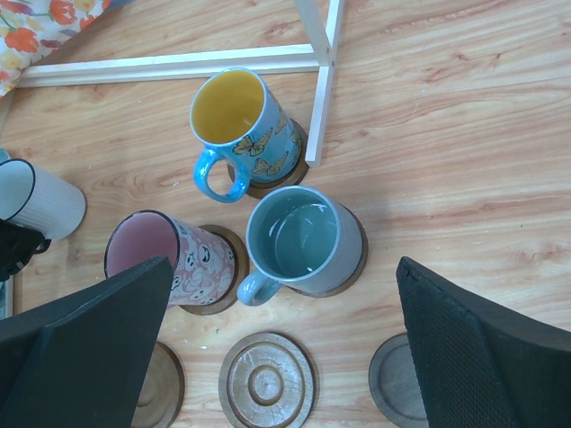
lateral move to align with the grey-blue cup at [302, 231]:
right 14 mm
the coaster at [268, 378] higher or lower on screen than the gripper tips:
lower
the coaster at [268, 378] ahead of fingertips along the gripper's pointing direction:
53 mm
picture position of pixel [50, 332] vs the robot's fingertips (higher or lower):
lower
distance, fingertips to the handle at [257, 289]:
223 mm
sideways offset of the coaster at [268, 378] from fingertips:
left 23 mm
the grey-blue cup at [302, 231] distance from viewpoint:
436 mm
